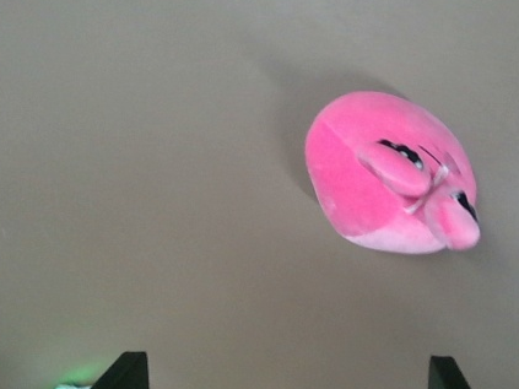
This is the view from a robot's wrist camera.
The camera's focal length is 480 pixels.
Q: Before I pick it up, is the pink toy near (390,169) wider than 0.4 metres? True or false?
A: False.
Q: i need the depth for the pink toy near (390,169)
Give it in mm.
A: Roughly 362 millimetres.
